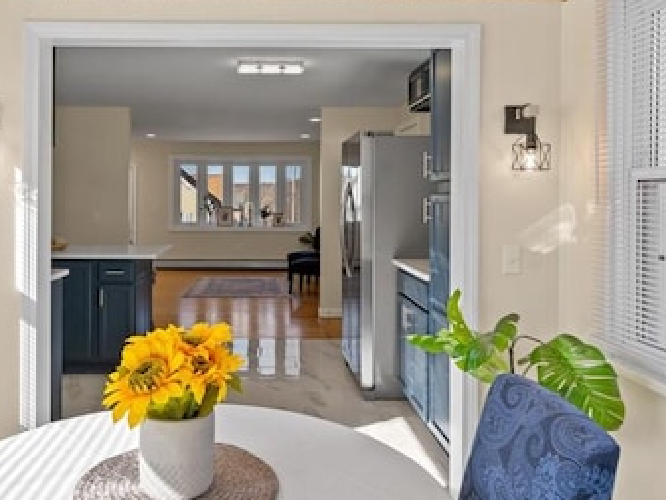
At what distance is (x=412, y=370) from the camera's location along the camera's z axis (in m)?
4.08

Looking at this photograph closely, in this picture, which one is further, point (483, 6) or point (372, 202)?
point (372, 202)

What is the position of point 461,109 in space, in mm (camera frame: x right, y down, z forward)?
(573, -646, 2766)

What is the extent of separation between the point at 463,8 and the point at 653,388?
1.69 meters

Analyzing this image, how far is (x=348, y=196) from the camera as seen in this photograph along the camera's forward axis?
504 centimetres

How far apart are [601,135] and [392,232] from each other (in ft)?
6.27

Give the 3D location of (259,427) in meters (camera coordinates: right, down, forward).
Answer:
(-0.21, 0.50, 1.73)

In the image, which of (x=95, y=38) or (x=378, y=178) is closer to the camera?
(x=95, y=38)

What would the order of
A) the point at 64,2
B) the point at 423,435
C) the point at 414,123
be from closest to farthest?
1. the point at 64,2
2. the point at 423,435
3. the point at 414,123

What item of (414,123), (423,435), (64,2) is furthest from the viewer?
(414,123)

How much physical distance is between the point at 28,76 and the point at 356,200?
2.73 metres

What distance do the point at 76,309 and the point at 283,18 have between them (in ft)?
9.85

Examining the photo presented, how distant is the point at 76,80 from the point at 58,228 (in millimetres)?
2102

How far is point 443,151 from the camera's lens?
3.33 metres

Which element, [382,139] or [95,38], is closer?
[95,38]

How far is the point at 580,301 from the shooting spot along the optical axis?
9.09 ft

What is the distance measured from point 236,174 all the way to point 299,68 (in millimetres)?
7372

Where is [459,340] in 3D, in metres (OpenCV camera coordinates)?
(0.46, 0.33, 2.38)

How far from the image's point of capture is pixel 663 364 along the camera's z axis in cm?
229

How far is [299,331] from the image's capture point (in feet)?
21.6

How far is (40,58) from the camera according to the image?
2498 mm

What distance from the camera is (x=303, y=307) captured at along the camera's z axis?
8.00 meters

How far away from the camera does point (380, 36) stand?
2643mm
